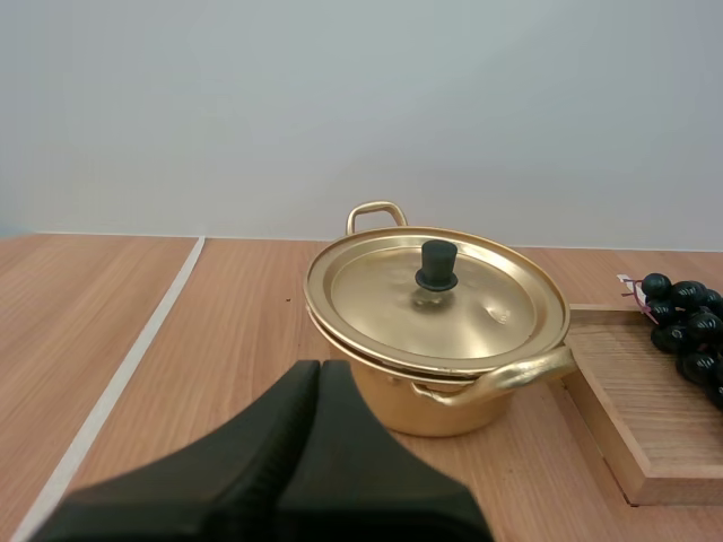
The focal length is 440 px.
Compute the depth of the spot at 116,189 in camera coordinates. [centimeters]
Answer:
45.8 centimeters
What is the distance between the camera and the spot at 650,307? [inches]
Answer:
13.3 inches
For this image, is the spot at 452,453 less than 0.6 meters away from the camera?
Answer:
yes
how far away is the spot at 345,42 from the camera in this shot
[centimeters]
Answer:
39.0 centimeters
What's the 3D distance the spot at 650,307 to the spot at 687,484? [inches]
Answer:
5.6 inches
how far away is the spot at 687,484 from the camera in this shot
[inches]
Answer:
9.2 inches
